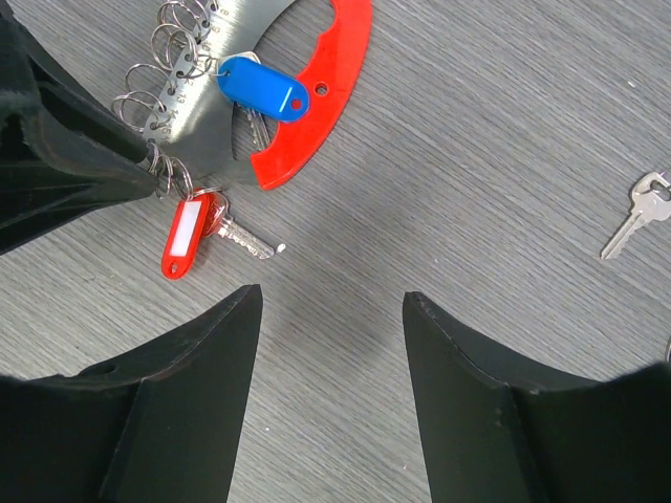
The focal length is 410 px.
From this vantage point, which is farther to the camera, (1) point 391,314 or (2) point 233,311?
(1) point 391,314

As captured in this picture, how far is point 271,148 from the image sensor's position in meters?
0.213

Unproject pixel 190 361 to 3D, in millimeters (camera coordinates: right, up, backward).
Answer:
(-30, -22, -83)

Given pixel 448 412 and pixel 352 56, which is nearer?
pixel 448 412

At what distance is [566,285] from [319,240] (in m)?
0.133

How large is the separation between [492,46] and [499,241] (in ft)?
0.340

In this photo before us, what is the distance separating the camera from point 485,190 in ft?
0.709

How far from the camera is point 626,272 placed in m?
0.215

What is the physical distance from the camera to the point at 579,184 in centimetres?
21.6

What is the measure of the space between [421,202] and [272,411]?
0.445ft

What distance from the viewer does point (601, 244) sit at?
216 mm

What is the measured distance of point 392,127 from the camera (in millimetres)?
216

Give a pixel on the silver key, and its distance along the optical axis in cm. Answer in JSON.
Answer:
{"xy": [640, 209], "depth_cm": 21.5}

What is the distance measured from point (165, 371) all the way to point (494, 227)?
185 millimetres

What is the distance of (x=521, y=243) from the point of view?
0.708 ft

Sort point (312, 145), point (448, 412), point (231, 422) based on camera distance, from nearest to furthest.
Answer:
1. point (448, 412)
2. point (231, 422)
3. point (312, 145)

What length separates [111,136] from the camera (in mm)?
173

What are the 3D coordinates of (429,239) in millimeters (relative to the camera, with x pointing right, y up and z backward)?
(48, 6, -216)
